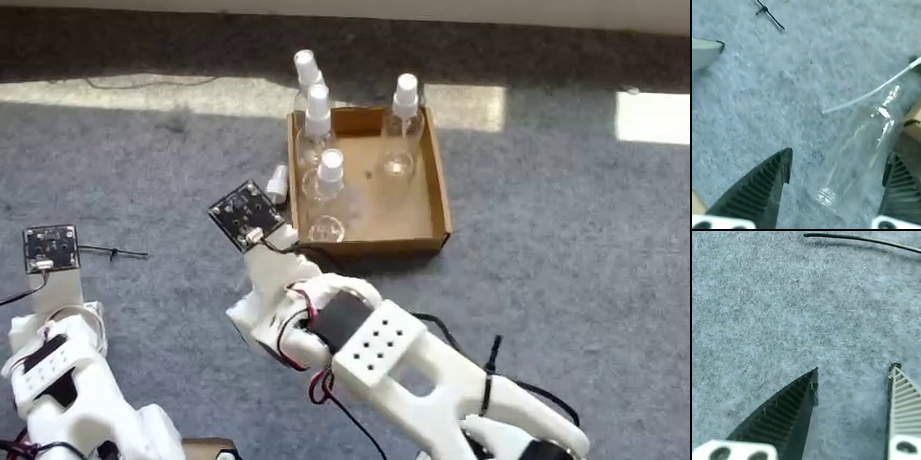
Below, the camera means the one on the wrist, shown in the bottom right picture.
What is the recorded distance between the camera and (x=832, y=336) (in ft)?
0.443

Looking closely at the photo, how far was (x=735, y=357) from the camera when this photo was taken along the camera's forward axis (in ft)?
0.536

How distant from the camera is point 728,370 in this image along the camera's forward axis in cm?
16.5

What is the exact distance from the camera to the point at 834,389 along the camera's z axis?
132 mm

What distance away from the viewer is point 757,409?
0.328ft

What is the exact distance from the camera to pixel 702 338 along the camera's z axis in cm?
17.7

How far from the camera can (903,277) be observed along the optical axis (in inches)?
4.74

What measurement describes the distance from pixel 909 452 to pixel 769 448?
4.4 cm

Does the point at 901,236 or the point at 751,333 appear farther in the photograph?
the point at 751,333

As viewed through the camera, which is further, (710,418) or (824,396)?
(710,418)

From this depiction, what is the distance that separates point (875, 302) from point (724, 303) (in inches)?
4.16

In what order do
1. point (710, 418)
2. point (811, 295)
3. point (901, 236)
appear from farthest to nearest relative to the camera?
1. point (710, 418)
2. point (811, 295)
3. point (901, 236)

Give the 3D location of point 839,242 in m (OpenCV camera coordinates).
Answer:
(0.019, -0.061, 0.137)

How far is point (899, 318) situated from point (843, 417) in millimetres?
62

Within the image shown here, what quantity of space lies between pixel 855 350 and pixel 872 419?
3.8cm

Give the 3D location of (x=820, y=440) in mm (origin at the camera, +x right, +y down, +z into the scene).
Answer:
(8, 54, 134)

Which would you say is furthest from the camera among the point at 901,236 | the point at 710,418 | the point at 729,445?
the point at 710,418

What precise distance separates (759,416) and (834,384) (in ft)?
0.167

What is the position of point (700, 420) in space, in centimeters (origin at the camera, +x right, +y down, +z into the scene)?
(-7.5, 5.3, 17.3)

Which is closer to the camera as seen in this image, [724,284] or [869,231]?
[869,231]

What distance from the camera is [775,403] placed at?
0.339 feet

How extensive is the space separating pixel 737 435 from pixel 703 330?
113 millimetres

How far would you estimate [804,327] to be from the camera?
0.143 meters
